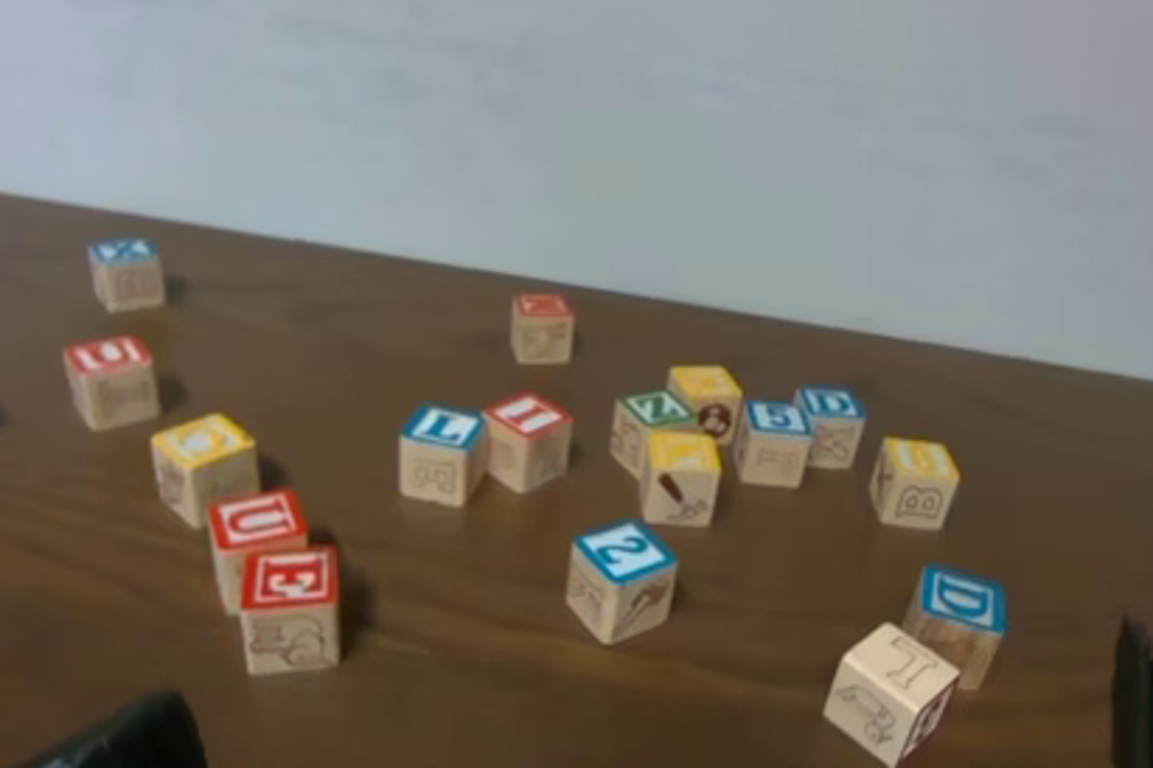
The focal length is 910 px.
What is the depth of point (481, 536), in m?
0.386
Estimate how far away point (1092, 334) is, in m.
0.612
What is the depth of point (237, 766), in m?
0.276
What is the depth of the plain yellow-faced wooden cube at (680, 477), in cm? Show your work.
Actual size ≈ 4.0 cm
Opposite edges: (680, 433), (680, 522)
Size in pixels = 522 - 433 = 89 px
Depth = focal length · actual size / size in pixels = 910 · 4.0 / 89 = 40.9 cm
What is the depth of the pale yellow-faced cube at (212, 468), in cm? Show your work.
Actual size ≈ 4.2 cm
Opposite edges: (157, 486), (256, 455)
Size in pixels = √((256 - 157)² + (486 - 455)²) = 104 px
Depth = focal length · actual size / size in pixels = 910 · 4.2 / 104 = 36.8 cm
